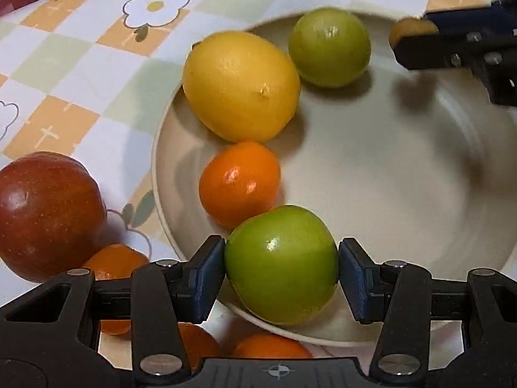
Query: Depth to the checked table @ (72, 44), please. In metres, please. Reply in plain English.
Result: Approximately 0.28 m.
Query: What's the green apple @ (281, 265)'s width? In metres, please. Reply in plain English.
Result: Looks like 0.04 m.
Query: Camera distance of the small orange @ (240, 184)? In metres, please. Reply in plain English.
Result: It's about 0.18 m away.
Query: From the camera's point of view, which is nearer: the green apple @ (281, 265) or the yellow lemon @ (241, 85)? Reply in plain English.
Result: The green apple, I think.
Query: The beige plate @ (467, 174) and the red apple @ (42, 214): which of them is farther from the lens? Reply in plain English.
Result: The beige plate lies farther out.
